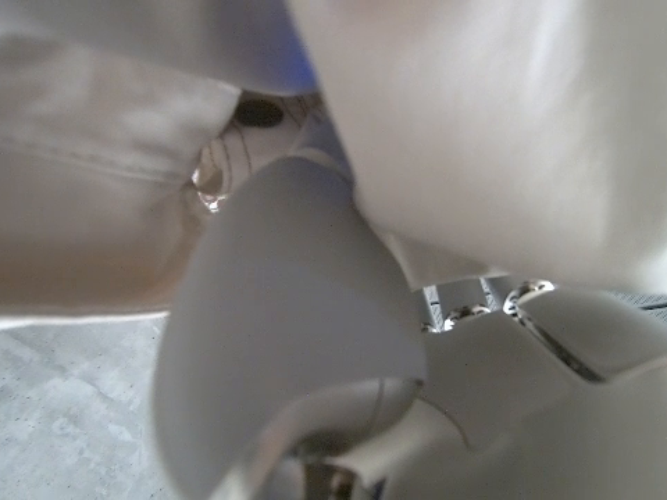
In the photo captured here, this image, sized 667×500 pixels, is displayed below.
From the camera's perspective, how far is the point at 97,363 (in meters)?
0.839

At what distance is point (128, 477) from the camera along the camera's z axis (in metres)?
0.840

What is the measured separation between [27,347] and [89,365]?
126 mm

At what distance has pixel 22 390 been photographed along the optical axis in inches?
27.83

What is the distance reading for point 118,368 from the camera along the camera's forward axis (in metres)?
0.881

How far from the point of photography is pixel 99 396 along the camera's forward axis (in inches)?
32.47

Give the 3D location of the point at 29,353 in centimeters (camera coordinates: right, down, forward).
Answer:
(-63.0, 20.2, 73.0)

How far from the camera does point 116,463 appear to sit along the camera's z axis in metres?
0.821

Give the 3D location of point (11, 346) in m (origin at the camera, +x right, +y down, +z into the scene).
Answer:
(-0.643, 0.182, 0.707)

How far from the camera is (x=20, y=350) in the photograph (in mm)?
718

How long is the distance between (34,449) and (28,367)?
15.2 cm

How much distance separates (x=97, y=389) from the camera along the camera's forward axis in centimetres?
82.6
